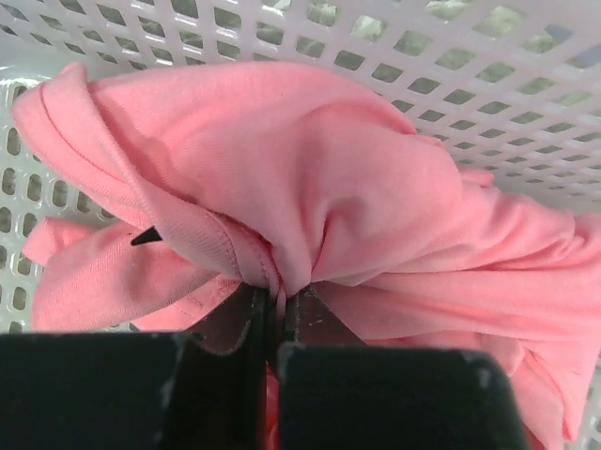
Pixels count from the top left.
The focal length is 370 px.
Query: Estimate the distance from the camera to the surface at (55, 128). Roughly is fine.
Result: Approx. 11 centimeters
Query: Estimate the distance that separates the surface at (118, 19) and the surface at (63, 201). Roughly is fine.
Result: Approx. 8 centimeters
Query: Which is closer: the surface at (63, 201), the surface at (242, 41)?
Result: The surface at (242, 41)
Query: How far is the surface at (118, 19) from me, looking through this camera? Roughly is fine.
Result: Approx. 11 centimeters
